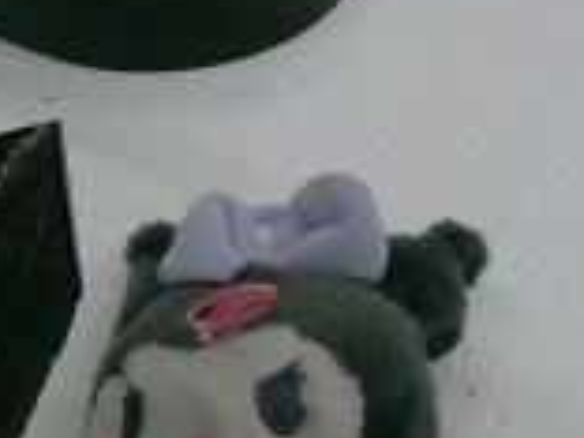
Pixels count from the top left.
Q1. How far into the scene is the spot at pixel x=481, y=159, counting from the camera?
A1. 24.7 cm, roughly.

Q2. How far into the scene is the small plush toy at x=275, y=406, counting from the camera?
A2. 13.7 cm, roughly.

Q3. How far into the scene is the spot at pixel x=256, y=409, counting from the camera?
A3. 13.6 cm, roughly.

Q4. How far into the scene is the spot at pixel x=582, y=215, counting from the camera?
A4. 23.4 cm, roughly.

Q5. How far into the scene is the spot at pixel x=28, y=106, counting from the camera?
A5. 25.7 cm, roughly.

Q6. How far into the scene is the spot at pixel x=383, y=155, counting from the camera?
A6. 24.8 cm, roughly.

